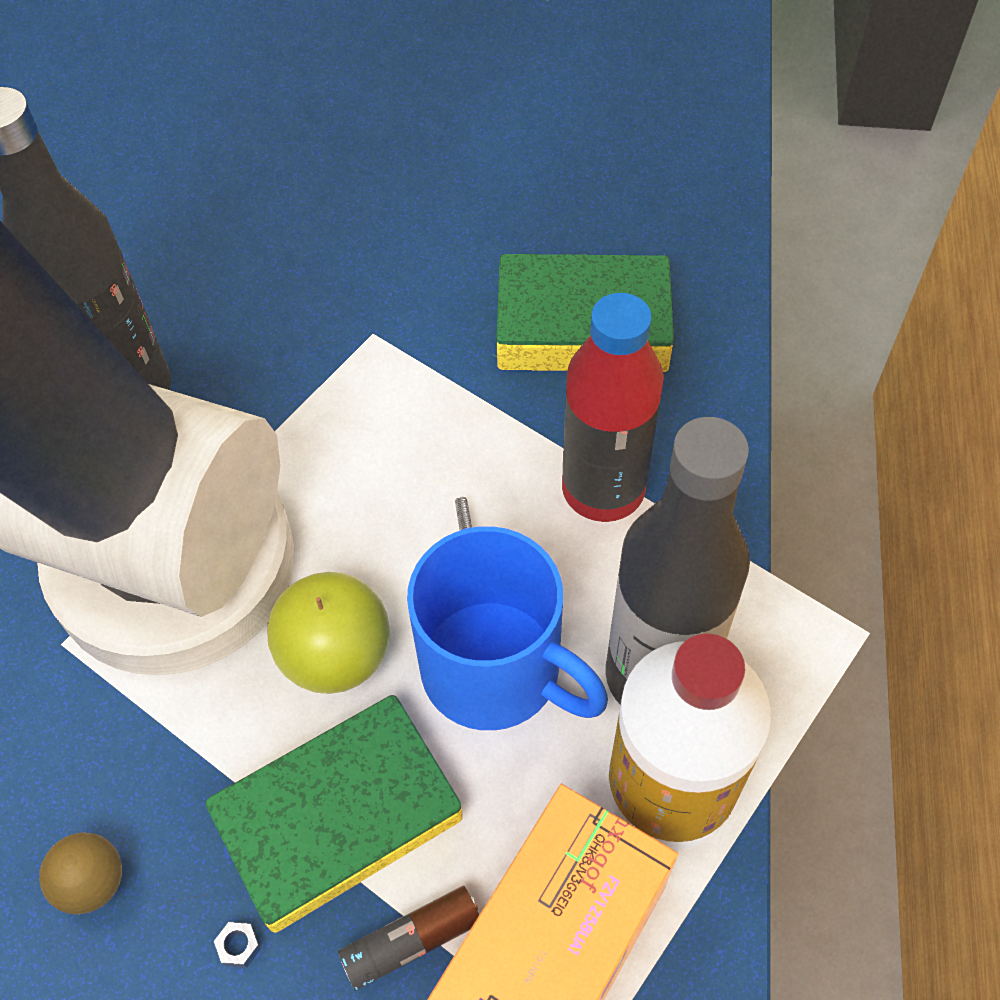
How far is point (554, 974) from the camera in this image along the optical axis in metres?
0.545

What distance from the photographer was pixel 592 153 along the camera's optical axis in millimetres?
910

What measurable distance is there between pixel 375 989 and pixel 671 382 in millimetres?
410

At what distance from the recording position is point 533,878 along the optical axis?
0.567 metres

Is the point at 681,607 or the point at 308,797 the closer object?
the point at 681,607

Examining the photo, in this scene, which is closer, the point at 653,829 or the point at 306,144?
the point at 653,829

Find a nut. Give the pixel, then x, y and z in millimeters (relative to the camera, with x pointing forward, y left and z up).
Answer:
(226, 938), at (619, 138, -221)

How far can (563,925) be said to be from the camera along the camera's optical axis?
0.556 meters

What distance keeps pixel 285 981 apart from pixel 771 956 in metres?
0.932

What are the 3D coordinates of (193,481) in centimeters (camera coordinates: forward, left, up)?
(59.6, 14.8, 0.9)

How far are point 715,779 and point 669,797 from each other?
34 millimetres

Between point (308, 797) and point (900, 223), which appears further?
point (900, 223)

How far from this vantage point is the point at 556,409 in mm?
792

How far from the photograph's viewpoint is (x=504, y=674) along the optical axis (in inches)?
24.23

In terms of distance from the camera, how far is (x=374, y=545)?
74.2cm

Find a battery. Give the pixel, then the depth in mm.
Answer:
[409, 937], 605 mm

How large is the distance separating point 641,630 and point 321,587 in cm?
17.8

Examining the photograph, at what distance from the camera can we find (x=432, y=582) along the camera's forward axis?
0.662 meters

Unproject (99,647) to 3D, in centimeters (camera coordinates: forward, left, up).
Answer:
(67.7, 22.0, -8.1)
